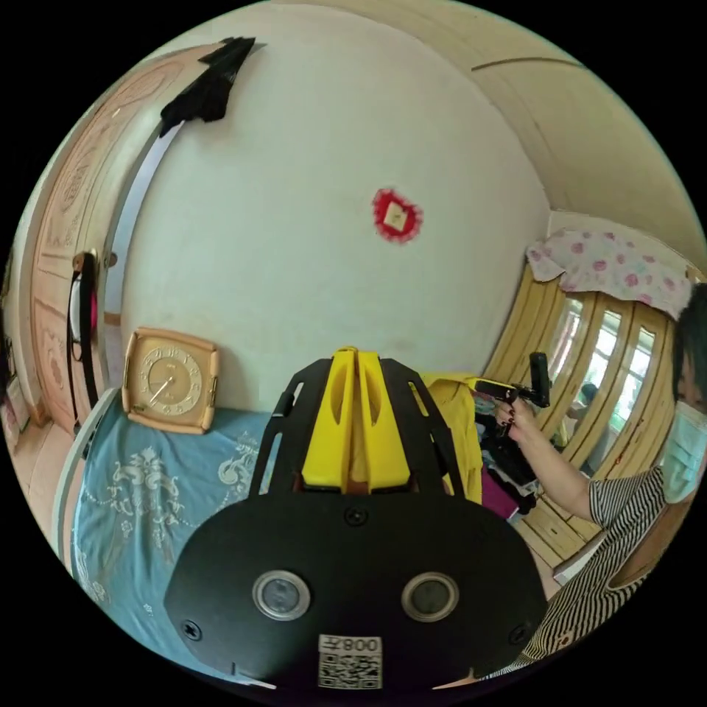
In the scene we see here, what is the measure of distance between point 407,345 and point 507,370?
1318 millimetres

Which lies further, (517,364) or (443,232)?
(517,364)

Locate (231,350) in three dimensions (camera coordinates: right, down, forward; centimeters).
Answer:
(-59.6, -4.4, 88.1)

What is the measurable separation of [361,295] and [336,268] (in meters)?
0.203

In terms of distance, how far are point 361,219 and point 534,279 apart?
2.005 meters

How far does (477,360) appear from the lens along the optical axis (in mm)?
1947

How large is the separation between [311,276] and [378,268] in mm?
355

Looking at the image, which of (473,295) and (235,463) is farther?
(473,295)

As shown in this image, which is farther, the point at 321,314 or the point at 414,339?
the point at 414,339

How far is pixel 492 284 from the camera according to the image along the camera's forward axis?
1.553 metres

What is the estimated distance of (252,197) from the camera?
2.077 ft

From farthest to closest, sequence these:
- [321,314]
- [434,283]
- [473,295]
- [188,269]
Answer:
1. [473,295]
2. [434,283]
3. [321,314]
4. [188,269]

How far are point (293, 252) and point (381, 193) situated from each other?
535 mm

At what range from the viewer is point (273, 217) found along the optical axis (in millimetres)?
714

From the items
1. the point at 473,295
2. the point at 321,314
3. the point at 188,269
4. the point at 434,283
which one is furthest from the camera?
the point at 473,295

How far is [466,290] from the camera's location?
141.7 centimetres

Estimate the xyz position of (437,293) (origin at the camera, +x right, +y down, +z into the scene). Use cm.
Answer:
(53.3, -44.0, 128.8)

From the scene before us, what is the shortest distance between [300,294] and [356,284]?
0.952 ft

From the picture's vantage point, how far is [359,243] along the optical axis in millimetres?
924

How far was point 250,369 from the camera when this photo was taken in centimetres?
96.4

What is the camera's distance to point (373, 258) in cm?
99.0

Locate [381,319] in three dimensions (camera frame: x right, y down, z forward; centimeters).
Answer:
(13.8, -23.2, 118.0)

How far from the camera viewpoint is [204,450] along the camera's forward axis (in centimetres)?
69.3
